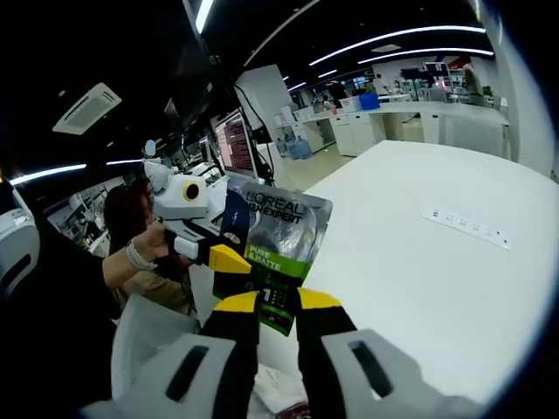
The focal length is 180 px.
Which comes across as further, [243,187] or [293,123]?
[293,123]

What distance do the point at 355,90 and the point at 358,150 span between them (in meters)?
3.102

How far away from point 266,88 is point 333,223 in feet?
14.530

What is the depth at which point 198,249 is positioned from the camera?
0.634 feet

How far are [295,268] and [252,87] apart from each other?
180.29 inches

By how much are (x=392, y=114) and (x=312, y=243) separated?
3.156 metres

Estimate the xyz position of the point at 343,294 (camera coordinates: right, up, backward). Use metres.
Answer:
(0.121, -0.158, -0.296)

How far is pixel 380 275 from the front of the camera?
0.959 feet

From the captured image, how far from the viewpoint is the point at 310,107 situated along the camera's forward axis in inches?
130.05

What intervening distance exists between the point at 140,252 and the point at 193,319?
0.716ft

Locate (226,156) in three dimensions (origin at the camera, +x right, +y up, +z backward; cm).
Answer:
(-22.0, 22.3, -74.7)

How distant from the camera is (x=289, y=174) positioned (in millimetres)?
3021

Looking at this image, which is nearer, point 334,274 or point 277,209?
point 277,209

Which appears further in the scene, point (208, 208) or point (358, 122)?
point (358, 122)

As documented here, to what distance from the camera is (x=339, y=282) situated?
323 mm

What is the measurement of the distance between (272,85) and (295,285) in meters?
4.753

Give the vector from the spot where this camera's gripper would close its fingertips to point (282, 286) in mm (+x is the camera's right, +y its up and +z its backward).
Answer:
(-6, -26, -51)

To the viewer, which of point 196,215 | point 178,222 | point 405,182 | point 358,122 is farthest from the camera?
point 358,122

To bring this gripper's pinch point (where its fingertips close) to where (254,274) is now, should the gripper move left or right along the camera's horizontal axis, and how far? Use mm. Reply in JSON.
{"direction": "left", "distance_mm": 37}

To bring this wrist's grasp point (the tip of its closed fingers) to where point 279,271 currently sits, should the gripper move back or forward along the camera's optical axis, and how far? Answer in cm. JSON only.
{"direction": "forward", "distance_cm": 5.1}

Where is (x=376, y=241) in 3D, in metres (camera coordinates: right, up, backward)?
(0.222, -0.074, -0.366)

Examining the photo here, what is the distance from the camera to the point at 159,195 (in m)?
0.220

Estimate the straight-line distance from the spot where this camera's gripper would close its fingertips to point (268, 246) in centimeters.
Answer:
6.2

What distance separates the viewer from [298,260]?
6.76 inches

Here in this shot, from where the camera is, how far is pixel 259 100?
3822 millimetres

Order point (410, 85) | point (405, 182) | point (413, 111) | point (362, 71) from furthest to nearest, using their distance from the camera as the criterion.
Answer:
point (362, 71)
point (410, 85)
point (413, 111)
point (405, 182)

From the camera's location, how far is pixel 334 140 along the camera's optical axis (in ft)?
11.528
